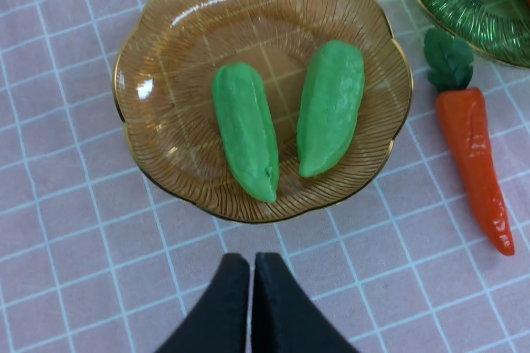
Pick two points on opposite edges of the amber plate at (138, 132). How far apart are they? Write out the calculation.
Real size ≈ 24.5 cm
Opposite edges: (115, 99), (411, 99)
Size in the image = 411 - 115 = 296 px
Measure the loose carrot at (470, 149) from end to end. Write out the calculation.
Real size ≈ 18.0 cm
Opposite edges: (443, 32), (492, 243)
Size in the image = √((492 - 443)² + (243 - 32)²) = 217 px
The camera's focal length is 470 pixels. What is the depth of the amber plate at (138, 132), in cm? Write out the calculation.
Depth = focal length × real size / size in the image = 470 × 24.5 / 296 = 38.9 cm
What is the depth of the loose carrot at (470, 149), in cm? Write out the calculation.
Depth = focal length × real size / size in the image = 470 × 18.0 / 217 = 39.0 cm
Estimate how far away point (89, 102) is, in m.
0.437
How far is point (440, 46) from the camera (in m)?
0.407
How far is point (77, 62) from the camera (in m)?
0.448
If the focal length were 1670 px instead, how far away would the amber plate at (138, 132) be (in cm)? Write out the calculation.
Depth = focal length × real size / size in the image = 1670 × 24.5 / 296 = 138.2 cm
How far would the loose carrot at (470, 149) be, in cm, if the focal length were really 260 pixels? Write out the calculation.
Depth = focal length × real size / size in the image = 260 × 18.0 / 217 = 21.6 cm
